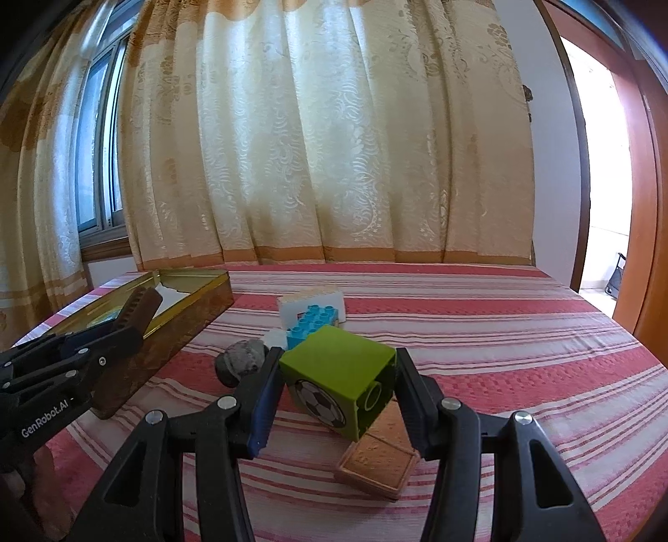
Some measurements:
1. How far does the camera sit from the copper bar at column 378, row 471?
11.7 centimeters
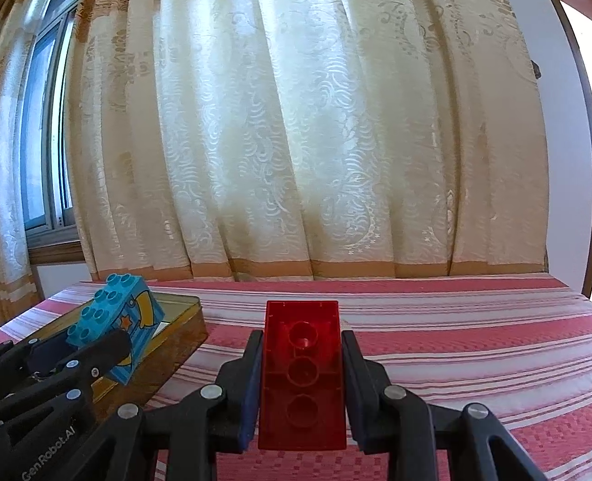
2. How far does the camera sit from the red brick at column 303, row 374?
9.4 centimeters
